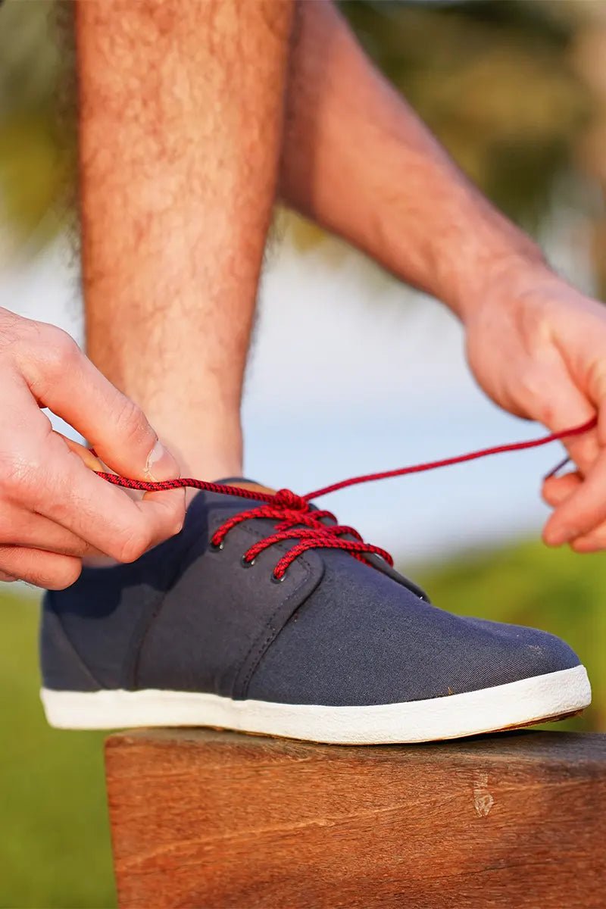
Q: What would the white rubber sole at (332,721) measure tip to tip? Tell me briefly.
A: Maybe 27.5 centimeters.
Q: How much does the canvas shoe at (286,640) measure along its longest side? Tell me briefly.
A: Approximately 29.3 centimeters.
